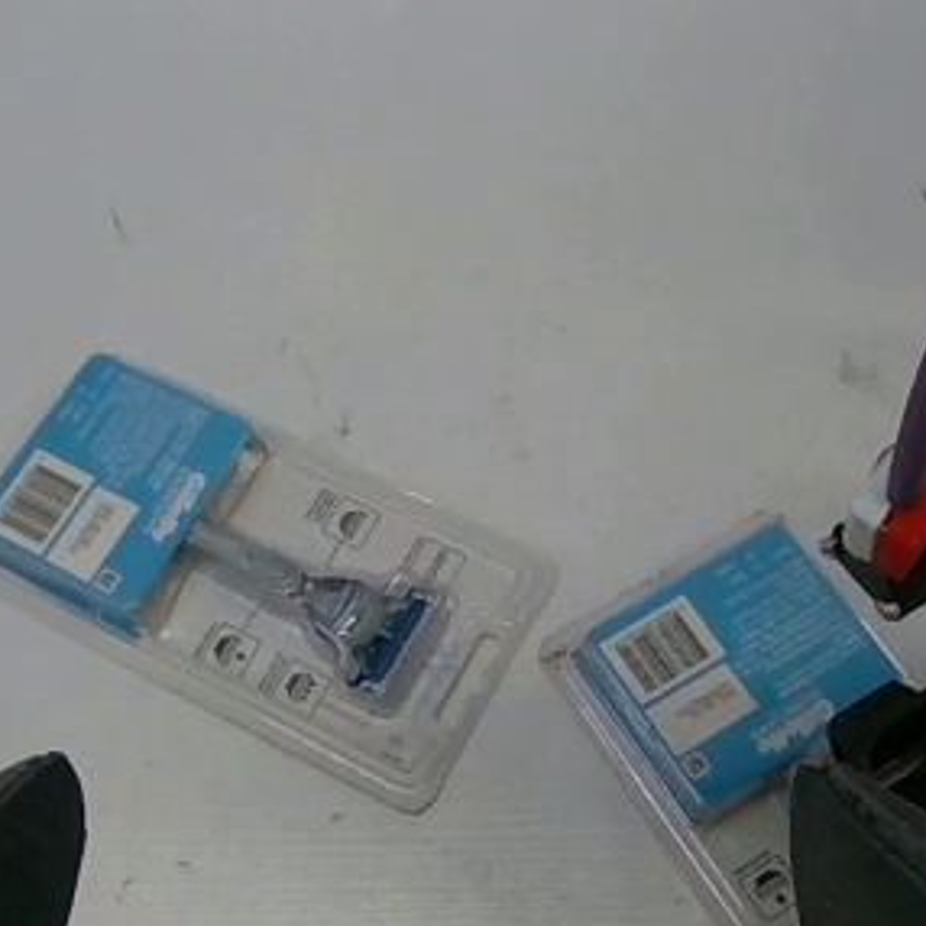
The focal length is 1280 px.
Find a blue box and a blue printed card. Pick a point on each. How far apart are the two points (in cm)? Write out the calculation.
Blue box: pixel (95, 500), depth: about 43.7 cm
Blue printed card: pixel (743, 652), depth: about 41.2 cm
Difference across the image: about 22.3 cm
Depth difference = 43.7 - 41.2 = 2.5 cm
Distance = sqrt(difference across the image^2 + depth difference^2) = sqrt(22.3^2 + 2.5^2) = 22.4 cm
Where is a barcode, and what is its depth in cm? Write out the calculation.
Position in the image: (30, 509)
Opposite edges: (15, 536), (63, 466)
Size in pixels = sqrt((63 - 15)^2 + (536 - 466)^2) = 85 px
Actual size: about 2.9 cm
Distance from the camera = focal length * actual size / size in pixels = 1280 * 2.9 / 85 = 43.7 cm
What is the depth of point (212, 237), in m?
0.502
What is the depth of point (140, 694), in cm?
43.4
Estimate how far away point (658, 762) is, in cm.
40.2
